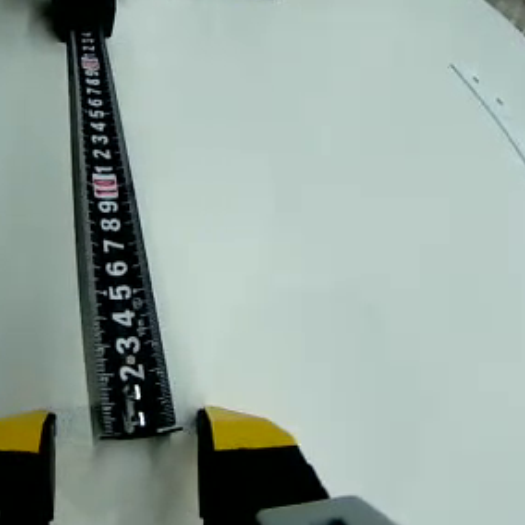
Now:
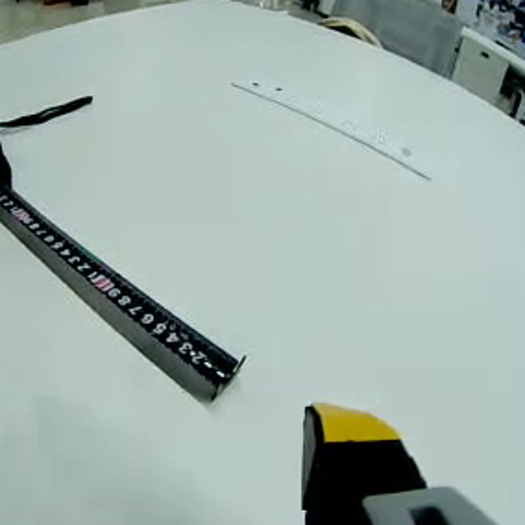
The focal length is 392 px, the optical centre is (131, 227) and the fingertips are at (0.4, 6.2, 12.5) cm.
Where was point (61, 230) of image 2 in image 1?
[117, 100]
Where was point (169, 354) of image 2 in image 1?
[98, 335]
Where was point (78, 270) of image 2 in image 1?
[91, 155]
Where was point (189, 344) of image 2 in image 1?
[138, 341]
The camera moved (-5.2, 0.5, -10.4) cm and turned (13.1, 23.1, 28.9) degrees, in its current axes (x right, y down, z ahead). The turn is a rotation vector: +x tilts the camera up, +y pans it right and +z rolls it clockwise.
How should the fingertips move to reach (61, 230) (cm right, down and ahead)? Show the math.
Same point in image 1: (117, 100)
Lens distortion: small
Corrected for the turn = (117, 100) rotated by (-13.1, -23.1, -28.9) degrees = (-87, 247)
Shift in x = -87 - 61 = -148 px
Pixels from centre = -87 - 131 = -218 px
Depth = (focal length * move right - pixels from centre * move ahead) / shift = (392 * (-5.2) - (-218) * (-10.4)) / (-148) = (-2038.4 - 2267.2) / (-148) = -4305.6 / (-148) = 29.1 cm
Right of the camera = (x - centre x) * depth / focal length = (61 - 131) * 29.1 / 392 = -5.2 cm
Down from the camera = (y - centre y) * depth / focal length = (230 - 227) * 29.1 / 392 = 0.2 cm
Offset = (right, down, depth) - fingertips = (-5.2, 0.2, 29.1) - (0.4, 6.2, 12.5) = (-5.6, -6.0, 16.6) cm
If I closed now, would that point be between the fingertips? no
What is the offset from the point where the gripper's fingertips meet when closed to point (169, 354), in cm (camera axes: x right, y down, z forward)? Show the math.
Same point in image 1: (98, 335)
Lens distortion: small
Corrected for the turn = (98, 335) rotated by (-13.1, -23.1, -28.9) degrees = (16, 501)
Shift in x = 16 - 169 = -153 px
Pixels from centre = 16 - 131 = -115 px
Depth = (focal length * move right - pixels from centre * move ahead) / shift = (392 * (-5.2) - (-115) * (-10.4)) / (-153) = (-2038.4 - 1196) / (-153) = -3234.4 / (-153) = 21.1 cm
Right of the camera ~ 2.1 cm
Down from the camera ~ 7.1 cm
Offset = (right, down, depth) - fingertips = (2.1, 7.1, 21.1) - (0.4, 6.2, 12.5) = (1.7, 0.9, 8.6) cm
If I closed now, would that point be between the fingertips? no
